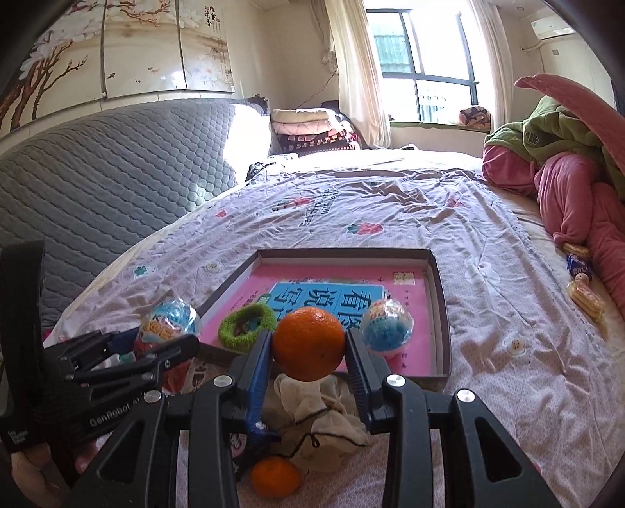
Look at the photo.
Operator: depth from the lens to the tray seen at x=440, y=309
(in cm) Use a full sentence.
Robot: Seen from the camera, the tray seen at x=440, y=309 lies at a depth of 24.5 cm.
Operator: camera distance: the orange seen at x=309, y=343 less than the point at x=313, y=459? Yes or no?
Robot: Yes
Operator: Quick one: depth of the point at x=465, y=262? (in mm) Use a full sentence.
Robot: The point at x=465, y=262 is at a depth of 337 mm.
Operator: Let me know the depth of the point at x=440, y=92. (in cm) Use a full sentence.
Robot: The z-distance from the camera to the point at x=440, y=92 is 225.6 cm.
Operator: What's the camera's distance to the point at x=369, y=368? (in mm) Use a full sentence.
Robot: From where the picture was taken, the point at x=369, y=368 is about 81 mm away.
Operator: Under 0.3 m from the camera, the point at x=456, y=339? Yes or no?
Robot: Yes
